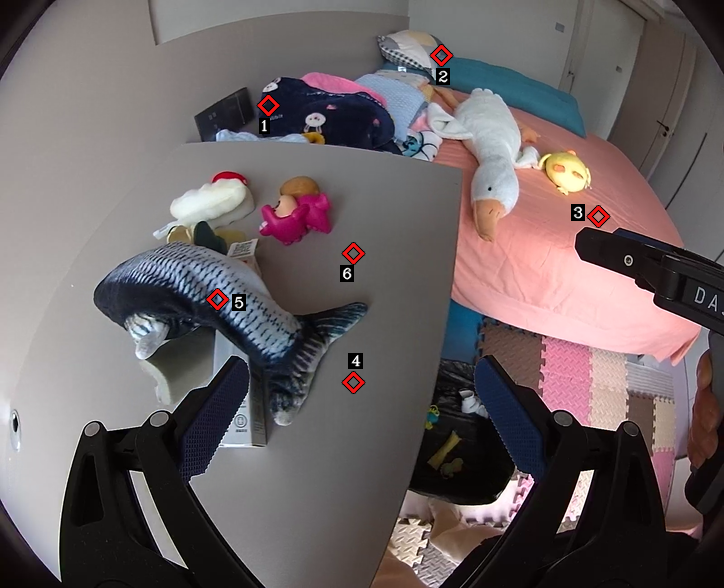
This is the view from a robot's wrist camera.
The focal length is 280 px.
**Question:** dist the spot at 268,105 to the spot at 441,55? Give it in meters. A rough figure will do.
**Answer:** The estimated distance from the spot at 441,55 to the spot at 268,105 is 1.57 m.

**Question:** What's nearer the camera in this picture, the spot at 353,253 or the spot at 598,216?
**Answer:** Looking at the spot at 353,253 and the spot at 598,216, the camera sits closer to the spot at 353,253.

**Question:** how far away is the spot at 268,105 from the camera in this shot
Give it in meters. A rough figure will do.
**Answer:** Measured from the camera, the spot at 268,105 is 0.49 m away.

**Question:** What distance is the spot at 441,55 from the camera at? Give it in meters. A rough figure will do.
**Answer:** The camera depth at the spot at 441,55 is 1.31 m.

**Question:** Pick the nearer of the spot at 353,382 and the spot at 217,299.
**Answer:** Of the spot at 353,382 and the spot at 217,299, the shallower in depth is the spot at 217,299.

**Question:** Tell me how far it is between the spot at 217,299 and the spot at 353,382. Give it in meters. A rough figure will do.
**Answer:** A straight line from the spot at 217,299 to the spot at 353,382 would be 0.10 m long.

